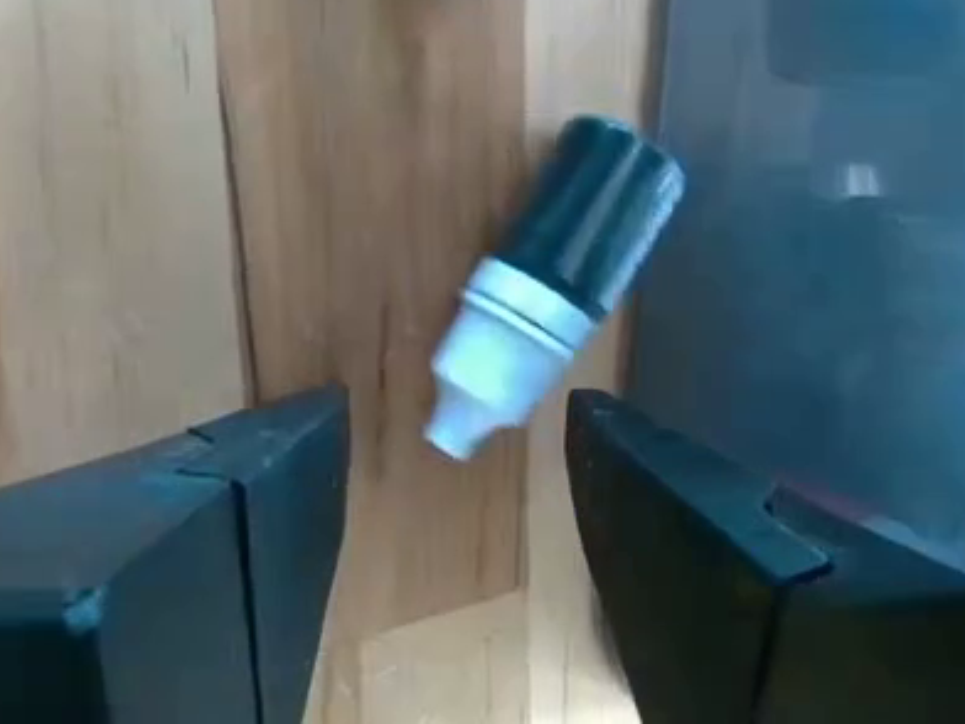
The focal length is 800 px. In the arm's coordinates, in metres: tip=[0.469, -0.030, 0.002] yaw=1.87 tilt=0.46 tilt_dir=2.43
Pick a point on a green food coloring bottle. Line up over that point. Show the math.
Green food coloring bottle: pixel (557, 277)
Going straight down, the gripper lands at: (448, 405)
Offset right in the picture ≈ 0.004 m
Offset up in the picture ≈ 0.021 m
Picture right, in the arm's axes = (cos(yaw), sin(yaw)) = (cos(1.87), sin(1.87)) = (-0.295, 0.956)
Picture up, in the arm's axes = (-sin(yaw), cos(yaw)) = (-0.956, -0.295)
Move = offset right · picture right + offset up · picture up = 0.004 · (-0.295, 0.956) + 0.021 · (-0.956, -0.295) = (-0.021, -0.002) m
Target = tip + move = (0.469, -0.030) + (-0.021, -0.002) = (0.448, -0.032) m
Length of the move = √((-0.021)² + (-0.002)²) = 0.021 m
Lined up before moving (within 0.02 m)? 0.021 ≥ 0.02, so no
